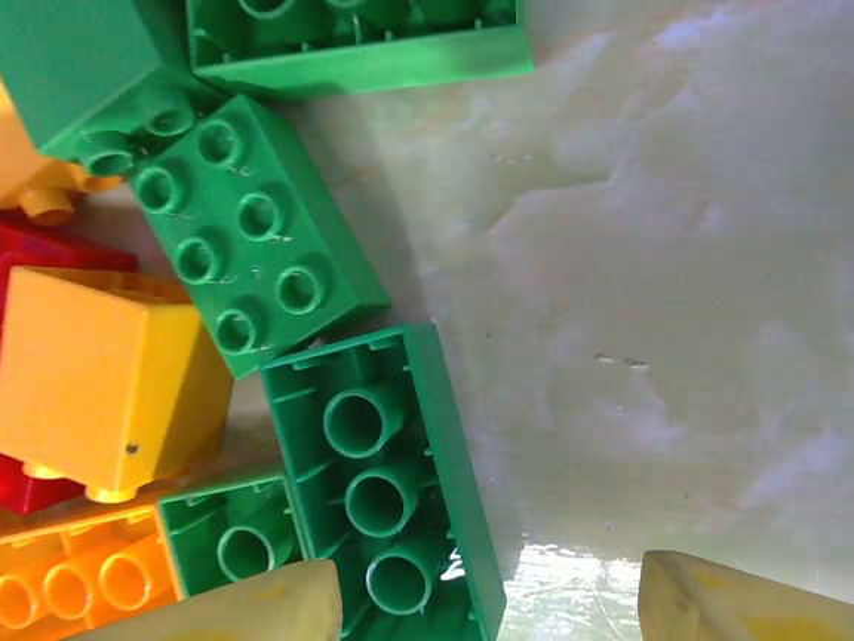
Aligning the TCP with the smooth-faced yellow block at <116, 382> requires a shift to the left.
Relative to my fingers, the green lego at <275, 270> is on my left.
The gripper-frame move from the fingertips to the green brick at <307, 48> is 1 inch to the left, 3 inches up and 2 inches forward.
To be level with the smooth-faced yellow block at <116, 382>, the gripper must still advance 1 inch.
